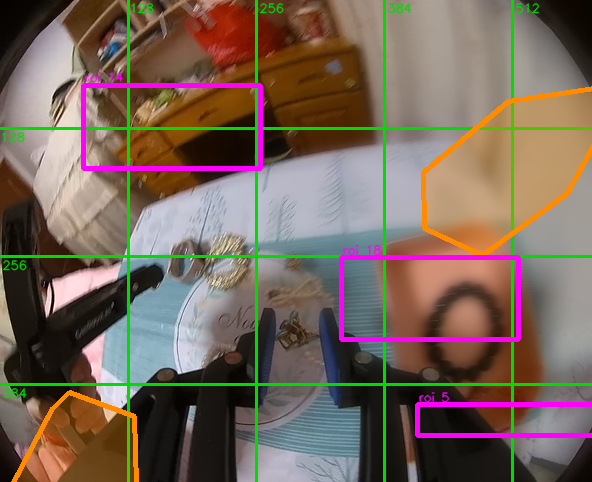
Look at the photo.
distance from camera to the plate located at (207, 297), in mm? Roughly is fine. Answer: 269 mm
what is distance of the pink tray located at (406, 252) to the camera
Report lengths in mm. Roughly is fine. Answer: 192 mm
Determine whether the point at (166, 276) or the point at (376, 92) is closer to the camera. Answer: the point at (166, 276)
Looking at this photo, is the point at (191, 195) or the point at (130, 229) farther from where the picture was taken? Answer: the point at (130, 229)
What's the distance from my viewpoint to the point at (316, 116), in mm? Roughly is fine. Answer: 744 mm
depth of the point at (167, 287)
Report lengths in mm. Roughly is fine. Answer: 301 mm
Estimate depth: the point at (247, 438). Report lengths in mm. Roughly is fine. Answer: 174 mm
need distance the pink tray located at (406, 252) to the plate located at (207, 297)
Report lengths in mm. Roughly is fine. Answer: 234 mm
